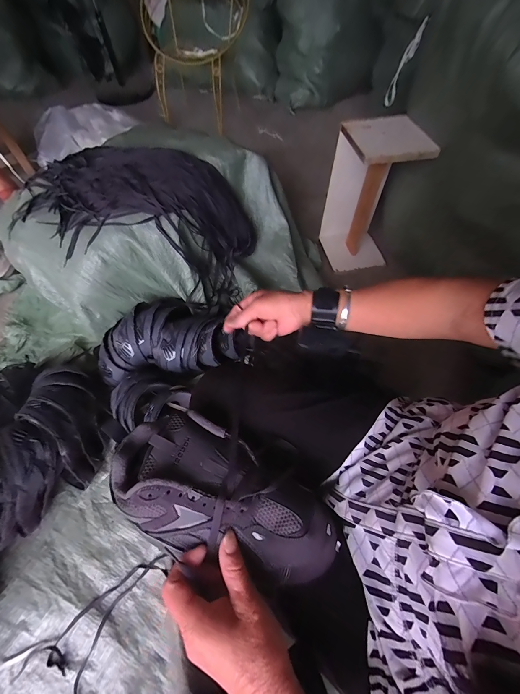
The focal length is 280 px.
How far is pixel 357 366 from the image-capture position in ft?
2.573

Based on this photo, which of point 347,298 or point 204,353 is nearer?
point 347,298

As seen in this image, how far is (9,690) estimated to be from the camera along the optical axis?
51.9 cm

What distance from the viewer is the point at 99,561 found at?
0.615 metres

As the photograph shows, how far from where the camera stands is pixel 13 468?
0.548 m

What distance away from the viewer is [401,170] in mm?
821

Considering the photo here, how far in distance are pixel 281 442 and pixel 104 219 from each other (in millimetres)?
722

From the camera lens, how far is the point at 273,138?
1.808 meters

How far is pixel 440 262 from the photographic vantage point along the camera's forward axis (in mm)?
973

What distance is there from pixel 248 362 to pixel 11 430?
0.543m

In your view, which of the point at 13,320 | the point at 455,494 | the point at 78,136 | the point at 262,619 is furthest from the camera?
the point at 78,136

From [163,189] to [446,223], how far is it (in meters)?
0.832

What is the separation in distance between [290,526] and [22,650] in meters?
0.691

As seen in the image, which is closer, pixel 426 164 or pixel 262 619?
pixel 262 619

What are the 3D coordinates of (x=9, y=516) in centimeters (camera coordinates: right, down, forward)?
(-49.9, 33.8, 55.9)

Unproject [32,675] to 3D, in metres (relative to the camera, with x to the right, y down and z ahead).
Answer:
(-0.429, 0.618, 0.528)

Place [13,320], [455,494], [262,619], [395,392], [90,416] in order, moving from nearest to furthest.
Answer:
1. [455,494]
2. [262,619]
3. [90,416]
4. [395,392]
5. [13,320]

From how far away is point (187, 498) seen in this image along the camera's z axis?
0.270 metres

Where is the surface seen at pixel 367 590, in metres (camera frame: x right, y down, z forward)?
(0.106, 0.239, 0.275)

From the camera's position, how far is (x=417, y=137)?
0.859 metres

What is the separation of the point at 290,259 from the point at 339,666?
920 millimetres

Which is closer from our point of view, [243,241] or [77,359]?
[77,359]

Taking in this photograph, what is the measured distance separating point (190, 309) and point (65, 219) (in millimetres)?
393
